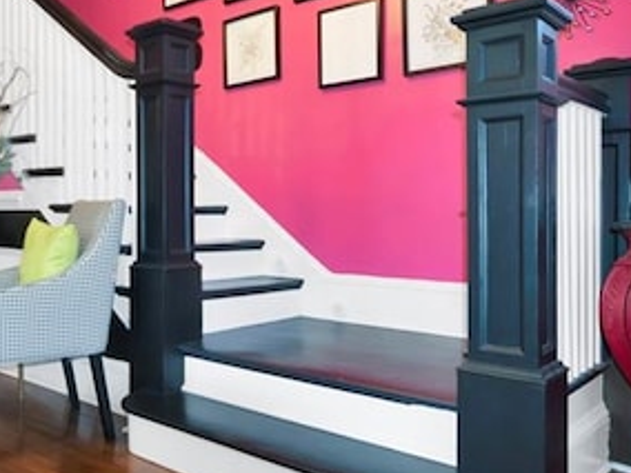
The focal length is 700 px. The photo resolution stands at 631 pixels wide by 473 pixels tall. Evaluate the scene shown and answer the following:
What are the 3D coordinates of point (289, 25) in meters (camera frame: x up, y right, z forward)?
(1.13, -0.14, 3.70)

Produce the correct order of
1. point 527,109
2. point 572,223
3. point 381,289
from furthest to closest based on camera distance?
point 381,289
point 572,223
point 527,109

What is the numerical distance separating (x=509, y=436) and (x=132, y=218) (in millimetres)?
1739

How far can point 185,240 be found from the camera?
2.84m

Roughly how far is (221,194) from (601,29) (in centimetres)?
198

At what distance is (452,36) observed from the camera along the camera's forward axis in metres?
3.17

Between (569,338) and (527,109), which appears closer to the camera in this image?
(527,109)

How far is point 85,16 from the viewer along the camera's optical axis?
4727 mm

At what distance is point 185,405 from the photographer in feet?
8.69

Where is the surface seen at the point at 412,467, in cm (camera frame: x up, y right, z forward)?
(-65, 25, 219)

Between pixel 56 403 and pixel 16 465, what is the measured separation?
0.78m

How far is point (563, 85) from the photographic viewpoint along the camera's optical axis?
2.24 m

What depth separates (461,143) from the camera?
10.4 ft

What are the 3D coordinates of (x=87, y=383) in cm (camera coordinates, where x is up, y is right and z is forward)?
(-70, -108, 327)

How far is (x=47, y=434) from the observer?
9.21 ft

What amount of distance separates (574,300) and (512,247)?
0.57 meters

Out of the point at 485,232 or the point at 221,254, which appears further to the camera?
the point at 221,254

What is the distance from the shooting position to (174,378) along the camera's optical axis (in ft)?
9.14

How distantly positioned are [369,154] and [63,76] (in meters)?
1.55

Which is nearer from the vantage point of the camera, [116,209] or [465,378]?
[465,378]

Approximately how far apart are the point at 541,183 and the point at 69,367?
2118 millimetres

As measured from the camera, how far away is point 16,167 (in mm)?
3523

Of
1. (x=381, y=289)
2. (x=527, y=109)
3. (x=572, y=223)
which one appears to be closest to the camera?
(x=527, y=109)
